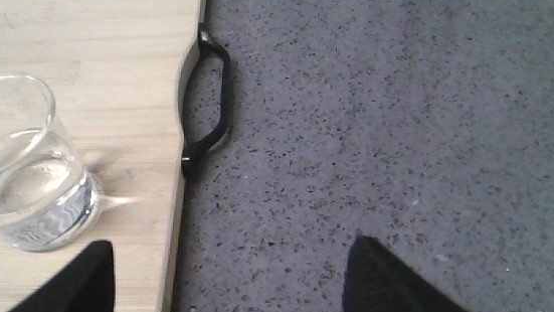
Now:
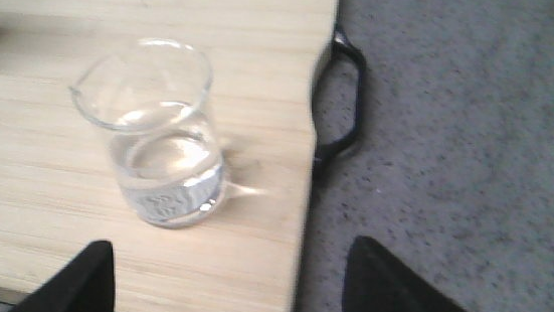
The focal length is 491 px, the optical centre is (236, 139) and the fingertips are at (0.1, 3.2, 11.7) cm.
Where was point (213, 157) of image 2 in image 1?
[77, 174]
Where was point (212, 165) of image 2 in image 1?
[77, 182]
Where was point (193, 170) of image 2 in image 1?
[58, 191]
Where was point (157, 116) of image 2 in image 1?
[11, 149]
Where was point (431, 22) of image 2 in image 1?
[290, 10]
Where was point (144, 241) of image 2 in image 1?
[22, 268]
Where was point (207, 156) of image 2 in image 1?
[69, 175]
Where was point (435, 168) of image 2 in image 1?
[295, 148]
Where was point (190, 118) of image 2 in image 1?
[45, 142]
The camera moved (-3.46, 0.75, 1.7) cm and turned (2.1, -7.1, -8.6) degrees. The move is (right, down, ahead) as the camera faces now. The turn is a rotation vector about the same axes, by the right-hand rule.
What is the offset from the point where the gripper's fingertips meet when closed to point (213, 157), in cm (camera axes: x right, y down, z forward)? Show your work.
In image 1: (77, 174)
Lens distortion: small
Corrected for the turn = (77, 174) rotated by (-2.1, 7.1, 8.6) degrees = (137, 172)
Disparity in x = 137 - 213 = -76 px
Pixels from centre = 137 - 236 = -99 px
Depth = (focal length * move right - pixels from centre * move ahead) / disparity = (491 * (-3.46) - (-99) * 1.7) / (-76) = (-1698.86 - (-168.3)) / (-76) = -1530.56 / (-76) = 20.1 cm
Right of the camera = (x - centre x) * depth / focal length = (213 - 236) * 20.1 / 491 = -0.9 cm
Down from the camera = (y - centre y) * depth / focal length = (157 - 139) * 20.1 / 491 = 0.7 cm
Offset = (right, down, depth) - fingertips = (-0.9, 0.7, 20.1) - (0.1, 3.2, 11.7) = (-1.0, -2.5, 8.4) cm
If I closed now, would that point be between the fingertips? no
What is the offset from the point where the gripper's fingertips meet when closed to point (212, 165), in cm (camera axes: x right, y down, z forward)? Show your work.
In image 1: (77, 182)
Lens distortion: small
Corrected for the turn = (77, 182) rotated by (-2.1, 7.1, 8.6) degrees = (136, 179)
Disparity in x = 136 - 212 = -76 px
Pixels from centre = 136 - 236 = -100 px
Depth = (focal length * move right - pixels from centre * move ahead) / disparity = (491 * (-3.46) - (-100) * 1.7) / (-76) = (-1698.86 - (-170)) / (-76) = -1528.86 / (-76) = 20.1 cm
Right of the camera = (x - centre x) * depth / focal length = (212 - 236) * 20.1 / 491 = -1.0 cm
Down from the camera = (y - centre y) * depth / focal length = (165 - 139) * 20.1 / 491 = 1.1 cm
Offset = (right, down, depth) - fingertips = (-1.0, 1.1, 20.1) - (0.1, 3.2, 11.7) = (-1.1, -2.1, 8.4) cm
If I closed now, would that point be between the fingertips? no
